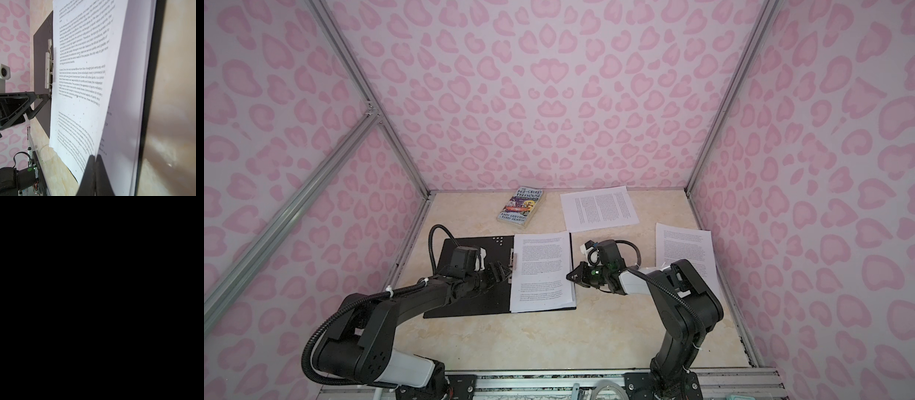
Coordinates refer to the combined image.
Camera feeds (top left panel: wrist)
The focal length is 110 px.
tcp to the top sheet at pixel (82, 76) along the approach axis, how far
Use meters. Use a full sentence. Along the gripper's pointing direction, the top sheet at pixel (82, 76) lies ahead of the fingertips by 0.093 meters.
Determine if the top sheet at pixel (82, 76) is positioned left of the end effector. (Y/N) Y
